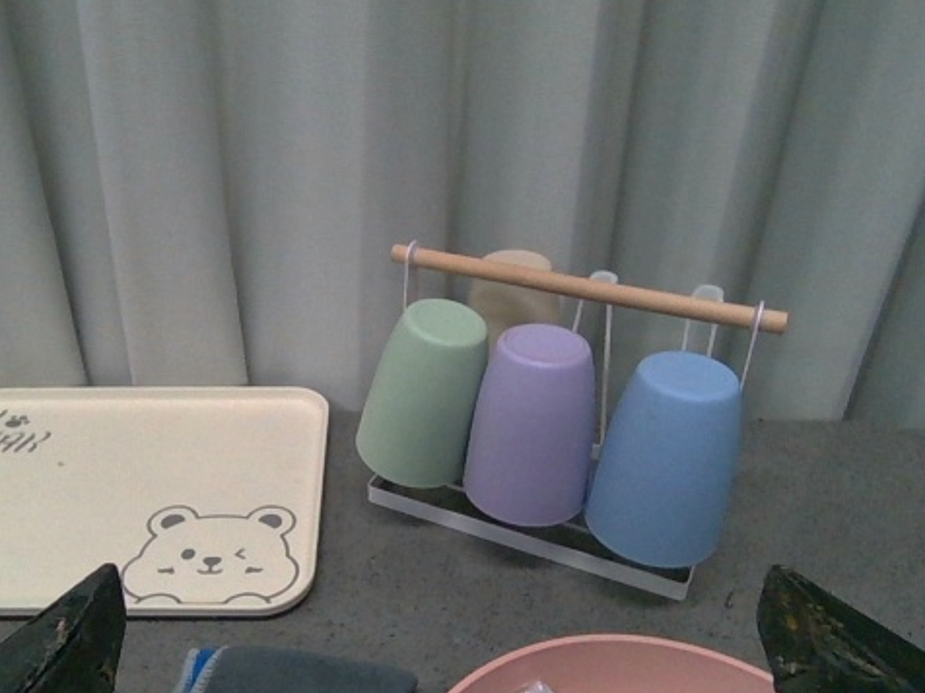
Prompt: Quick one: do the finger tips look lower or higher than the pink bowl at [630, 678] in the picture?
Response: The finger tips are higher in the picture.

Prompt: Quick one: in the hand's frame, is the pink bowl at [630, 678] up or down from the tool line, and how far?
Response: Move the gripper 19.8 centimeters down.

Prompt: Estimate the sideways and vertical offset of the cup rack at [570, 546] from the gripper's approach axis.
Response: Shift 12.7 centimeters right and 26.1 centimeters down.

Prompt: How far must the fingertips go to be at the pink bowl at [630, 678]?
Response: 27.4 centimeters in a straight line.

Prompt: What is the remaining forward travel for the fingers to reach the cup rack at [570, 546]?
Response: Around 31.9 centimeters forward.

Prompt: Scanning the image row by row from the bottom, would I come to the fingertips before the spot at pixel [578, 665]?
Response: No.

